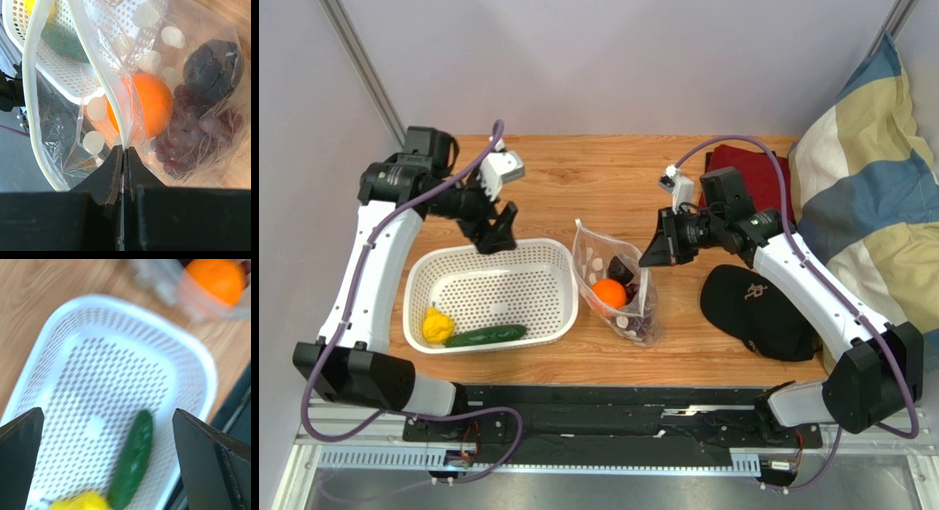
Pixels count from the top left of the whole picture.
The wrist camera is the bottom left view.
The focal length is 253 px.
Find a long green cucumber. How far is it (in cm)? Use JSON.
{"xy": [132, 460], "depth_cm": 38.1}
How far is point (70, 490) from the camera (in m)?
0.42
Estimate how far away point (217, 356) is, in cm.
41.7
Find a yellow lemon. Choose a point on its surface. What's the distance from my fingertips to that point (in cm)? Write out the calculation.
Where the fingertips would meet: pixel (108, 417), depth ≈ 14.9 cm
Yellow lemon: pixel (82, 507), depth ≈ 37.2 cm
Ahead = object depth − fingertip depth = 37.2 − 14.9 = 22.3 cm
Right of the fingertips ≈ -4.0 cm
Down from the fingertips ≈ 16.3 cm
Distance = √(ahead² + right² + down²) = √(22.3² + (-4.0)² + 16.3²) = 27.9 cm
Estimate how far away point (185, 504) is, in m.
0.44
